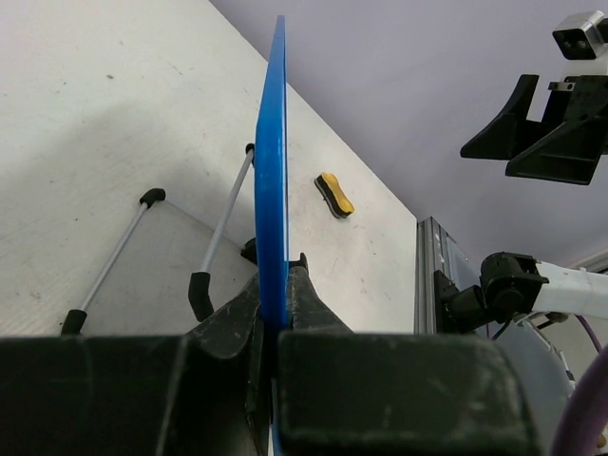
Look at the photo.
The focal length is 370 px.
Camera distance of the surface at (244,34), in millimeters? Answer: 738 millimeters
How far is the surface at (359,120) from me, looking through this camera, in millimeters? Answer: 770 millimeters
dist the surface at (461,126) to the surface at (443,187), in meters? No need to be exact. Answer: 0.13 meters
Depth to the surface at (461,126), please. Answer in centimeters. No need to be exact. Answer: 73 centimeters
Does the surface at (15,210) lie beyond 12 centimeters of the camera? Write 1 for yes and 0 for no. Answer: 1
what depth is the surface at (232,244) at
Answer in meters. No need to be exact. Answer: 0.37 meters
